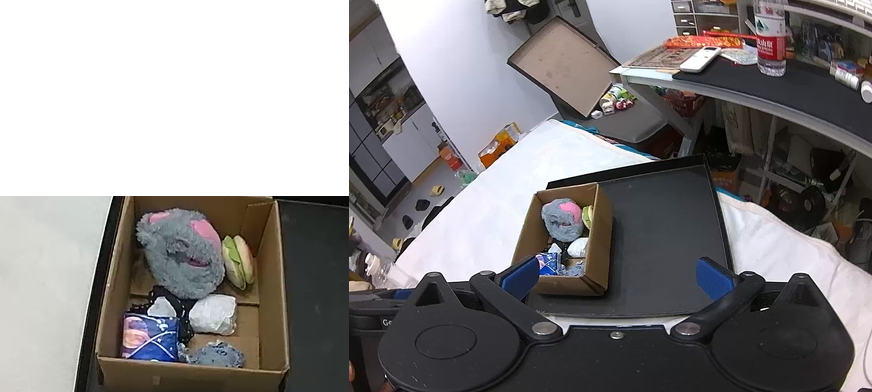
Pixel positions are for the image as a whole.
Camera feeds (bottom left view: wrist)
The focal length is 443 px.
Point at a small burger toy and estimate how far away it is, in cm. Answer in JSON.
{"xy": [238, 263], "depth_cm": 45.0}
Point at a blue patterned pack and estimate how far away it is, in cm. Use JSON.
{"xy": [150, 336], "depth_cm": 39.8}
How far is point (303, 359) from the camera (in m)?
0.458
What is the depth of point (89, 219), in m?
0.531
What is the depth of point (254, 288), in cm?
48.5
